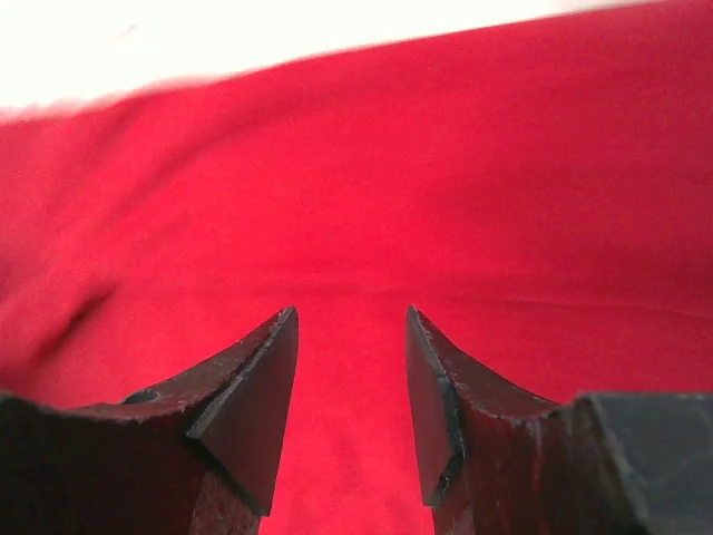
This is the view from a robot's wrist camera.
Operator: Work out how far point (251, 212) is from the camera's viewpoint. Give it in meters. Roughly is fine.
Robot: Around 0.25 meters.
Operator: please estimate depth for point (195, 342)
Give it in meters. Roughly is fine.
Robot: Point (195, 342) sits about 0.29 meters away.
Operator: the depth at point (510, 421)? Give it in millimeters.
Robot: 43 millimeters or so.
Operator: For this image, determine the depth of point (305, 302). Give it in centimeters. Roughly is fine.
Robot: Close to 26 centimeters.
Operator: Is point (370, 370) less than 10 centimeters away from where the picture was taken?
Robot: No
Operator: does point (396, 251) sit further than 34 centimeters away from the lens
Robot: No
